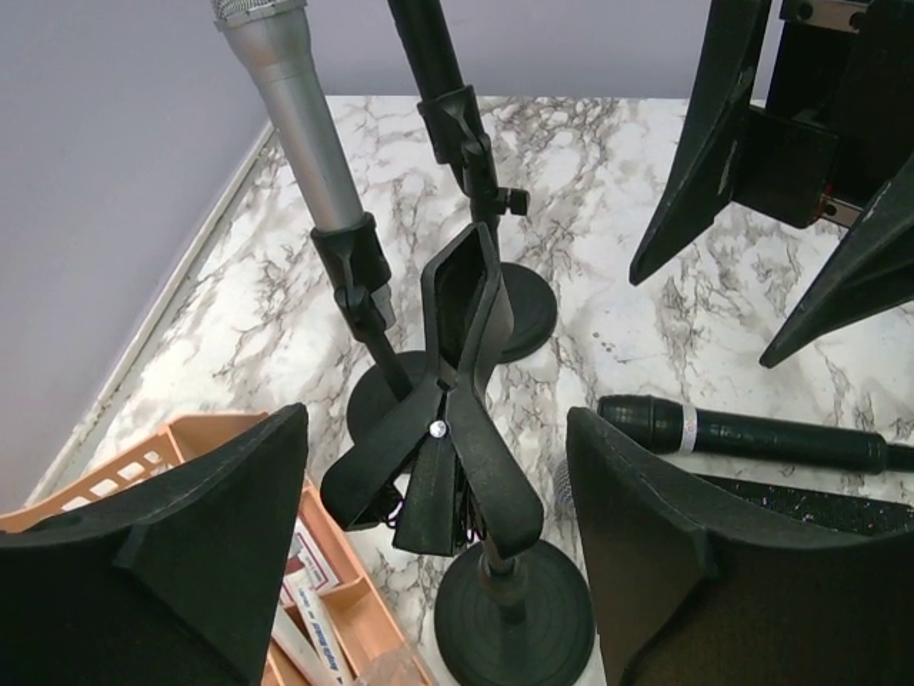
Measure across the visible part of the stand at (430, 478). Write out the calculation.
Real size ≈ 4.8 cm
Edges: (325, 507), (511, 457)
Size in the image = sqrt((511 - 325)^2 + (507 - 457)^2) = 193 px
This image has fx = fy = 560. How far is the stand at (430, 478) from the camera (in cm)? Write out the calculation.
Depth = focal length * real size / size in the image = 560 * 4.8 / 193 = 13.9 cm
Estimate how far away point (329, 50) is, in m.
0.774
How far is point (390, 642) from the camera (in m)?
0.366
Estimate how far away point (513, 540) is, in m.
0.128
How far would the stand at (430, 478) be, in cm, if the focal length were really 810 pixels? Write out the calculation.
Depth = focal length * real size / size in the image = 810 * 4.8 / 193 = 20.1 cm
